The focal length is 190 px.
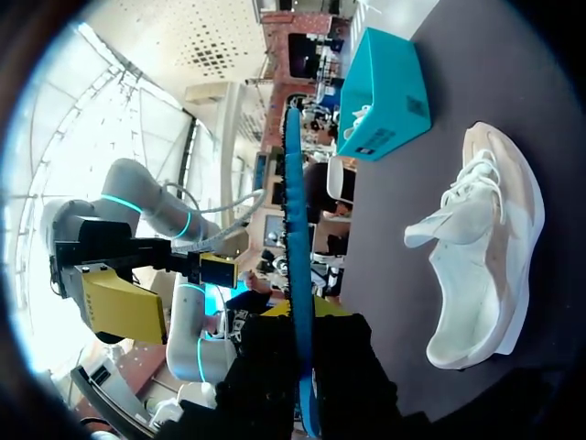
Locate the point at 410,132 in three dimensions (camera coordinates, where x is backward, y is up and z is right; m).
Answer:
(-0.357, 0.211, 0.237)

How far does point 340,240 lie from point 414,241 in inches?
91.90

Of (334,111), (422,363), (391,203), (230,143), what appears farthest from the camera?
(230,143)

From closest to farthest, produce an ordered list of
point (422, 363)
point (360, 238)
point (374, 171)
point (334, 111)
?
point (422, 363)
point (374, 171)
point (360, 238)
point (334, 111)

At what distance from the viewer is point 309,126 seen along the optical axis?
16.574 ft

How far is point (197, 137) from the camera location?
6725mm

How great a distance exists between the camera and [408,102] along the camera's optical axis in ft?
0.97

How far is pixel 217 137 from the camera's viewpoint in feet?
20.56

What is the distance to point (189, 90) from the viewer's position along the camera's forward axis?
515.2 cm

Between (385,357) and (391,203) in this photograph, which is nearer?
(385,357)

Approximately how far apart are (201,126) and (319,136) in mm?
5442

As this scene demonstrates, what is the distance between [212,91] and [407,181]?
7843mm

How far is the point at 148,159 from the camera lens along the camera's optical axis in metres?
4.79

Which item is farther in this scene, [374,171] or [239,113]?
[239,113]

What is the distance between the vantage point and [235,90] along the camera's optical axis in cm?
537.6

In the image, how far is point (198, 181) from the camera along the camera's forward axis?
7.14 meters

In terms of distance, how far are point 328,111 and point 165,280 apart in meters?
7.29

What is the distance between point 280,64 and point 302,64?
739 mm

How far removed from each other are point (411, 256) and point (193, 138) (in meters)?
8.96

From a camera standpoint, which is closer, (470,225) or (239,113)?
(470,225)

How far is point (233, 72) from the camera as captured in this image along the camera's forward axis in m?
4.75

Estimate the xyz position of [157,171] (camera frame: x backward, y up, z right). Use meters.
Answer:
(-5.338, 1.961, -5.459)

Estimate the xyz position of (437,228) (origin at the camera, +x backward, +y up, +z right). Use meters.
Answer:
(-0.109, -0.002, 0.088)
